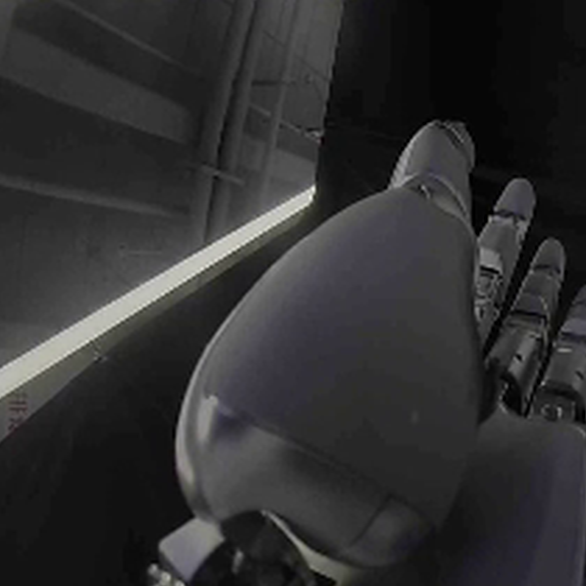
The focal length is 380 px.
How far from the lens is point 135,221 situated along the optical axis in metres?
2.40

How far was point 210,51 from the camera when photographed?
224.1 cm

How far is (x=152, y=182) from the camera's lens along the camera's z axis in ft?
7.59

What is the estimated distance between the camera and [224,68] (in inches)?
83.54

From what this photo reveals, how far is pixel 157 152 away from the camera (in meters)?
2.26

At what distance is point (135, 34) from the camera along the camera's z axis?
6.115 feet

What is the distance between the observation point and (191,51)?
215.2 centimetres

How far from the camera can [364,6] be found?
1455 mm

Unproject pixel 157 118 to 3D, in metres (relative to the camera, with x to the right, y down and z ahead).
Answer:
(-0.864, -0.800, 2.176)

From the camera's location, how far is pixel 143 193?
7.535 ft
